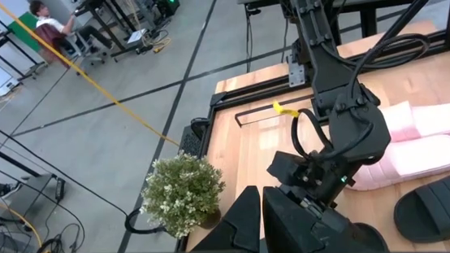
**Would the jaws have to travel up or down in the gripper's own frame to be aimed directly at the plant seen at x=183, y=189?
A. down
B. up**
A

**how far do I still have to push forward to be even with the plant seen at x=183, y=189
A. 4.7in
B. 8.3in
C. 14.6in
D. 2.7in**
C

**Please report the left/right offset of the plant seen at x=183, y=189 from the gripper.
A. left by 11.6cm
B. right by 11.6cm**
A

